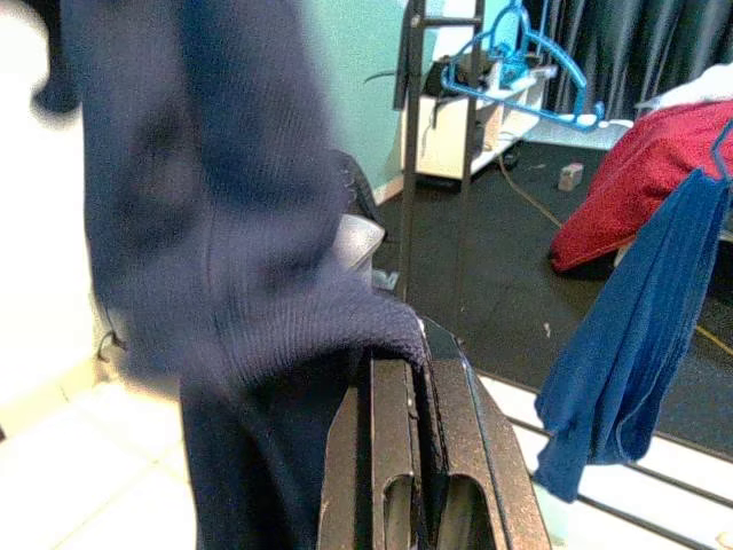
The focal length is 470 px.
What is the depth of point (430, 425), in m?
0.072
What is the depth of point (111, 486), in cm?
93.5
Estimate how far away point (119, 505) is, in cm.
90.6
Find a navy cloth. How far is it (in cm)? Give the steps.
Location: (604, 390)
Opposite edges: (558, 496), (709, 176)
Span in the image = sqrt((709 - 558)^2 + (496 - 176)^2) = 354 px
Actual span ≈ 45.6 cm
Distance = focal length * actual span / span in the image = 470 * 45.6 / 354 = 60.5 cm
